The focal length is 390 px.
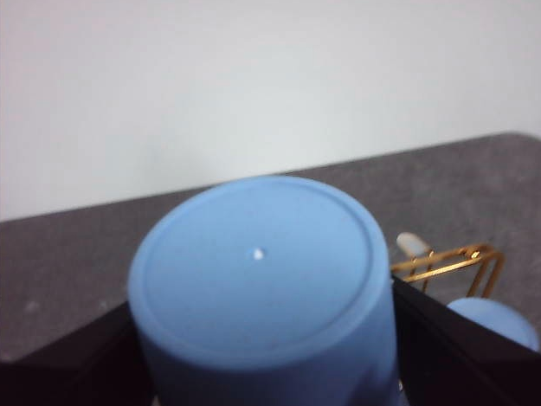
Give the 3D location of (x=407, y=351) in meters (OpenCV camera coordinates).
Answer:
(0.037, 0.040, 0.106)

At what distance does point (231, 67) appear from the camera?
1.971 feet

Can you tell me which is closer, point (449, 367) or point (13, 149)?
point (449, 367)

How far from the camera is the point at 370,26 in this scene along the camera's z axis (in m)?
0.632

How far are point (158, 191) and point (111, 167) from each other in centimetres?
8.5

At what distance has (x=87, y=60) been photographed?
0.543 meters

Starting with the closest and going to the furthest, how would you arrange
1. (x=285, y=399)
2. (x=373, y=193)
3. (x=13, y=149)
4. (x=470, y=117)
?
(x=285, y=399) → (x=13, y=149) → (x=373, y=193) → (x=470, y=117)

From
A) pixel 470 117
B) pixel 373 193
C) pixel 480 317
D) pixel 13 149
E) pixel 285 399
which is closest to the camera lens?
pixel 285 399

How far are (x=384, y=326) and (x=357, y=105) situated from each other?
0.665 metres

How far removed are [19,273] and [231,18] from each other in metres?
0.459

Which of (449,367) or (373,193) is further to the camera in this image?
(373,193)

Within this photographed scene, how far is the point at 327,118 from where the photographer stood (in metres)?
0.699

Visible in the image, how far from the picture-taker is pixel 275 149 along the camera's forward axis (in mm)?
701

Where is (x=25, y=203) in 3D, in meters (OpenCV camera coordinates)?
(-0.385, 0.001, 0.628)

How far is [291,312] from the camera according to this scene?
7.7 cm

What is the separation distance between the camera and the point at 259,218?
0.309ft

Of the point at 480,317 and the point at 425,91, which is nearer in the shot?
the point at 480,317

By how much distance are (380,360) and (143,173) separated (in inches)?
24.44

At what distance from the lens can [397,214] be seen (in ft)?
2.080

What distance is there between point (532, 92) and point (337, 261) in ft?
3.061

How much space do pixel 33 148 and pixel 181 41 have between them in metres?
0.268

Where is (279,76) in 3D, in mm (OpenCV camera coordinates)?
(14, -203, 631)

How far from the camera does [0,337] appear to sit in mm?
453
